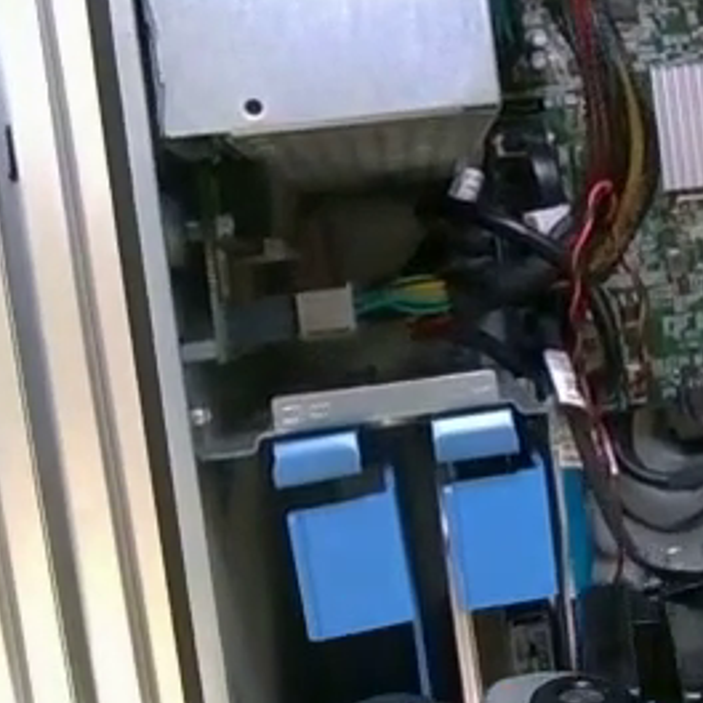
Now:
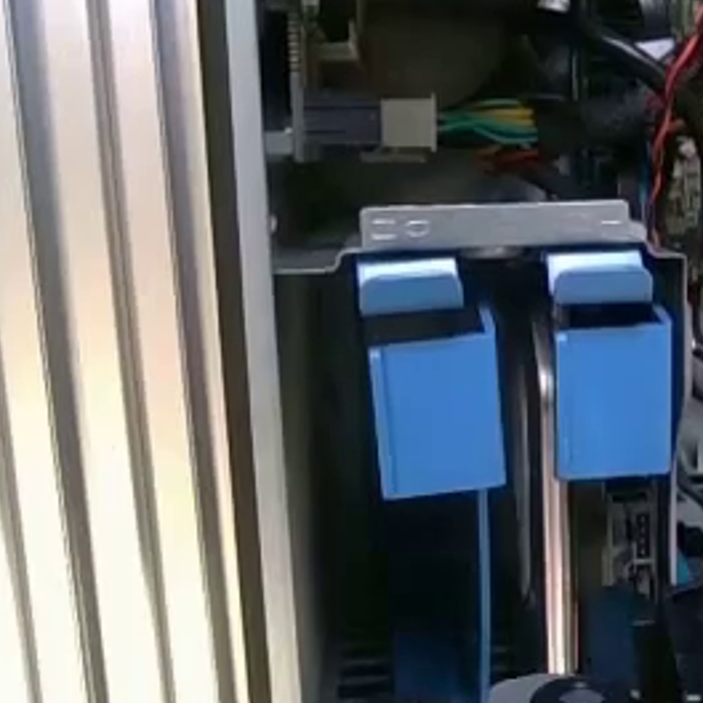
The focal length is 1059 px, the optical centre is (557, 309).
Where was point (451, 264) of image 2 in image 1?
[351, 438]
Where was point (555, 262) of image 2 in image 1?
[438, 427]
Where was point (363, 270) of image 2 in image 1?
[277, 450]
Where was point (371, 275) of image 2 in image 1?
[283, 454]
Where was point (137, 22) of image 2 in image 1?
[109, 230]
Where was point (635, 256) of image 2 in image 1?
[505, 415]
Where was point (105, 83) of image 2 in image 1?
[84, 286]
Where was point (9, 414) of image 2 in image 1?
[15, 588]
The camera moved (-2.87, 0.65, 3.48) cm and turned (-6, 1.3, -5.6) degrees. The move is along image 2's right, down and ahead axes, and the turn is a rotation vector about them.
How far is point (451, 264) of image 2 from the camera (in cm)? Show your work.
Same point in image 1: (351, 438)
Lens distortion: small
Without the rotation = (351, 438) rotated by (6, -1.3, 5.6) degrees = (321, 305)
Shift in x = 321 - 451 = -130 px
Pixels from centre = 321 - 557 = -236 px
Depth = (focal length * move right - pixels from centre * move ahead) / shift = (1059 * (-2.87) - (-236) * 3.48) / (-130) = (-3039.33 - (-821.28)) / (-130) = -2218.05 / (-130) = 17.1 cm
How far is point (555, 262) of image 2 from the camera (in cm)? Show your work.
Same point in image 1: (438, 427)
Lens distortion: small
Without the rotation = (438, 427) rotated by (6, -1.3, 5.6) degrees = (409, 303)
Shift in x = 409 - 555 = -146 px
Pixels from centre = 409 - 557 = -148 px
Depth = (focal length * move right - pixels from centre * move ahead) / shift = (1059 * (-2.87) - (-148) * 3.48) / (-146) = (-3039.33 - (-515.04)) / (-146) = -2524.29 / (-146) = 17.3 cm
